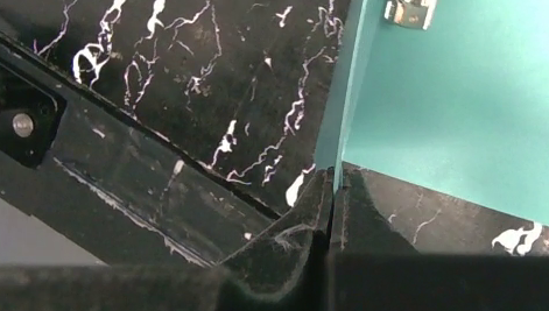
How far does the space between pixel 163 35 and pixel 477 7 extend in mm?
234

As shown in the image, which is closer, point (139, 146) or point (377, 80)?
point (377, 80)

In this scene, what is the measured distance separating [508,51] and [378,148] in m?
0.110

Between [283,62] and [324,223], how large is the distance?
0.278 meters

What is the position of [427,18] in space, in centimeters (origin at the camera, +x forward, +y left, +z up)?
(31.9, -10.1, 9.1)

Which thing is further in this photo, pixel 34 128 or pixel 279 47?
pixel 34 128

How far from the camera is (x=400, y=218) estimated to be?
355 millimetres

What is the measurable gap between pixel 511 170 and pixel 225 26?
22.8 cm

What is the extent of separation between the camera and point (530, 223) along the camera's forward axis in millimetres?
320

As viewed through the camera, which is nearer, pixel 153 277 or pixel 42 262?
pixel 153 277

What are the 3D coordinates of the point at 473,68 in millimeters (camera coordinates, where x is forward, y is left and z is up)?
(314, -131, 57)

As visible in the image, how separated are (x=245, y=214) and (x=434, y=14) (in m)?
0.208

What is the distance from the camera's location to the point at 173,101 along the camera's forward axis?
408mm

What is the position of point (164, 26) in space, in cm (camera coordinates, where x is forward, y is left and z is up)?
(39.8, 8.2, 9.9)

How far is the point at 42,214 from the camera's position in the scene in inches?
18.92

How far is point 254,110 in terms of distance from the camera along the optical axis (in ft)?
1.256

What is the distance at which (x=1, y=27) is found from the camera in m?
0.458

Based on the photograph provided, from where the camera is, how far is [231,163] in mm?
399

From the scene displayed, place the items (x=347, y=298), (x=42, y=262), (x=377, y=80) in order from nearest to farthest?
1. (x=347, y=298)
2. (x=377, y=80)
3. (x=42, y=262)

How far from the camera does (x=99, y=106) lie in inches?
17.39

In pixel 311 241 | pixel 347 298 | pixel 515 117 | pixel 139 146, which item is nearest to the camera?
pixel 347 298

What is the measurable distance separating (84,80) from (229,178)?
0.145m

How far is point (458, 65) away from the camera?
12.51 inches
